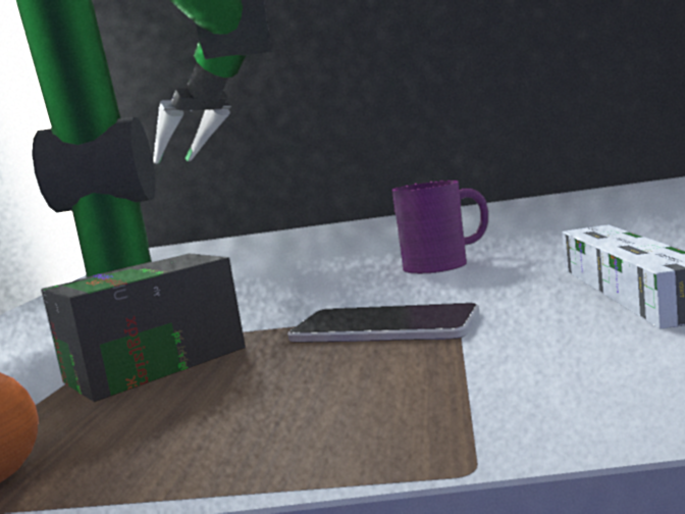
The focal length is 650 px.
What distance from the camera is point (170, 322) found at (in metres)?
0.50

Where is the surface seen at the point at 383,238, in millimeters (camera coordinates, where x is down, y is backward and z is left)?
(-29, -992, -63)

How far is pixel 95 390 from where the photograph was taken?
465 mm

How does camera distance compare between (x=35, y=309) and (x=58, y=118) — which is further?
(x=35, y=309)

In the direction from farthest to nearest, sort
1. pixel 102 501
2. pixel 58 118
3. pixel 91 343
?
pixel 58 118, pixel 91 343, pixel 102 501

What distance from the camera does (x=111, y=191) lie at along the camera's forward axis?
0.68 metres

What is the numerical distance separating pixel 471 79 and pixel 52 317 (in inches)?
35.33

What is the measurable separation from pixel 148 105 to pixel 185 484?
1022 mm

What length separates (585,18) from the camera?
3.767ft

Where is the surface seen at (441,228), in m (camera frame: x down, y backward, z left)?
(-0.030, -0.698, -0.107)

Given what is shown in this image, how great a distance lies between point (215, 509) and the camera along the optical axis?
0.986ft

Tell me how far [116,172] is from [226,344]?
0.816 feet

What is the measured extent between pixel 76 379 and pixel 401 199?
372mm

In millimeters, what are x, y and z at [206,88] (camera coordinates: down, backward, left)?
(-256, -1006, 206)

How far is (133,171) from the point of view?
0.67 meters

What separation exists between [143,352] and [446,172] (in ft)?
2.75

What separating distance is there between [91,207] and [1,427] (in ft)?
1.24

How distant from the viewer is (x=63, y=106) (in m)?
0.65

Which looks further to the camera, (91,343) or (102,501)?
(91,343)

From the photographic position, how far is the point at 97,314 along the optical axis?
463mm

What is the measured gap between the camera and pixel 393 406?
380 mm

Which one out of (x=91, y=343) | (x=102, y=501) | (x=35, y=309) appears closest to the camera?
(x=102, y=501)
